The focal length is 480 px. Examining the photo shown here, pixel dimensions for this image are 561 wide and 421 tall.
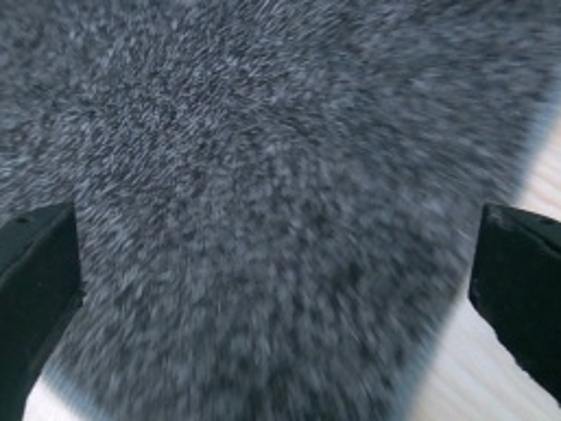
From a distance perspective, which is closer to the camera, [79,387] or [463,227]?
[79,387]

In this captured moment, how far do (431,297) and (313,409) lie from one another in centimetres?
5.4

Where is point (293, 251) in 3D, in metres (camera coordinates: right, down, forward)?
(0.004, 0.015, 0.170)

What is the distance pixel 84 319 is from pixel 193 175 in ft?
0.215

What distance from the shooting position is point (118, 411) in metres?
0.145

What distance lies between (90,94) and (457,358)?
173mm

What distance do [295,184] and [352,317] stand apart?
0.053m

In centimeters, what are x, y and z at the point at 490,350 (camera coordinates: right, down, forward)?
(6.6, 4.4, 15.8)

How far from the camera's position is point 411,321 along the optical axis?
0.528 ft

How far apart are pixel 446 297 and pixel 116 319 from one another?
111 millimetres

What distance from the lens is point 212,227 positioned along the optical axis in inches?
6.81

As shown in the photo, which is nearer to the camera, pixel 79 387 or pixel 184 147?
pixel 79 387

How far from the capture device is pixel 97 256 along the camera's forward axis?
16.6cm

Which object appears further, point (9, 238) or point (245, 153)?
point (245, 153)

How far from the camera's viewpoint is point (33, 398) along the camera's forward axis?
0.145m

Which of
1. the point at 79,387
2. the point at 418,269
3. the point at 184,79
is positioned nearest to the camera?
the point at 79,387

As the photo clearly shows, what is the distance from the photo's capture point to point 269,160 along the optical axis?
0.611 ft

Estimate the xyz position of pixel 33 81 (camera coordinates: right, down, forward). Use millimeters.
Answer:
(-111, -58, 201)

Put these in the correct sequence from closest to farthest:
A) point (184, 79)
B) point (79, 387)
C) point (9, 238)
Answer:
1. point (9, 238)
2. point (79, 387)
3. point (184, 79)

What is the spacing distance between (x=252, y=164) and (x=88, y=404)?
101 millimetres

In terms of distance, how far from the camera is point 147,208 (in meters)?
0.175

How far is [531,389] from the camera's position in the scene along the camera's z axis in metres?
0.153

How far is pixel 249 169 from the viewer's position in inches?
7.25
